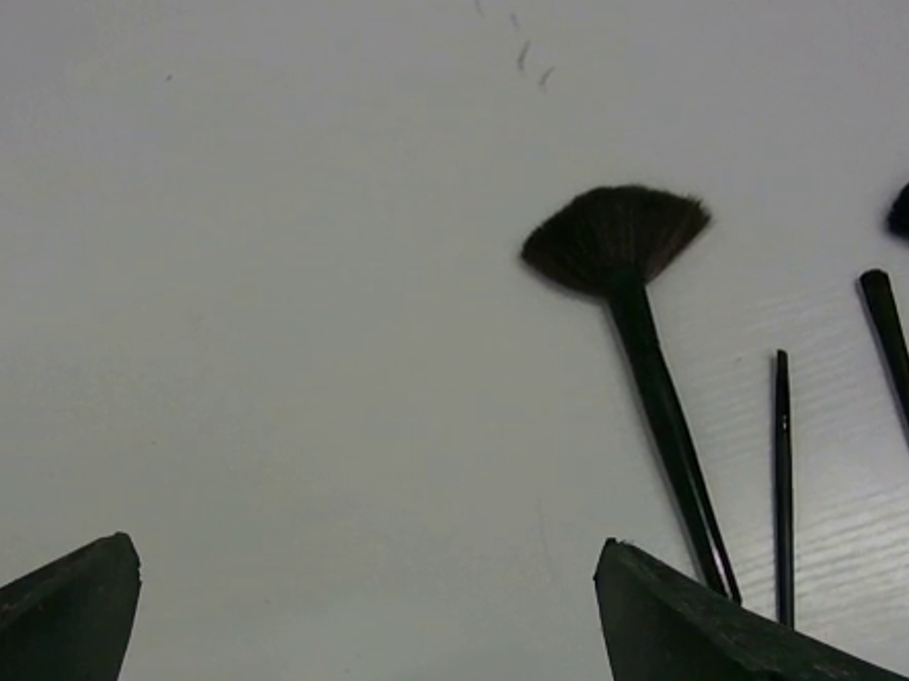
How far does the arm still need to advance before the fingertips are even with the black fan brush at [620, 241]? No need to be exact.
21 centimeters forward.
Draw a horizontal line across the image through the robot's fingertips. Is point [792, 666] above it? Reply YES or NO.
NO.
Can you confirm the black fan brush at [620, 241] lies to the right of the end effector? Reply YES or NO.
YES
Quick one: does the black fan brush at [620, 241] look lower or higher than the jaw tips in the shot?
Higher.
